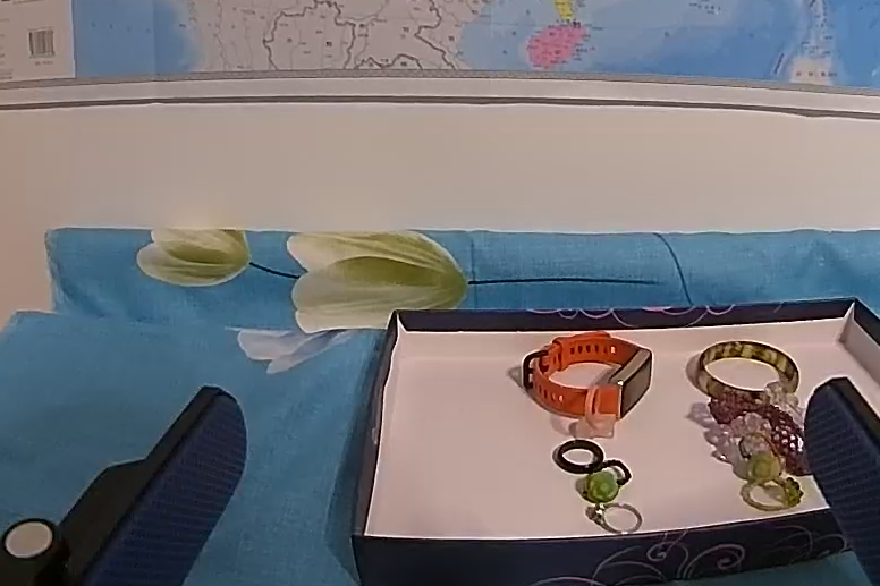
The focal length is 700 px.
**Which lateral direction should the orange watch be displaced in so that it is horizontally centred in the frame, the camera remaining stationary? Return JSON.**
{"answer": "left"}

**Is the orange watch wider than 2.7 centimetres across? Return JSON.**
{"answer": true}

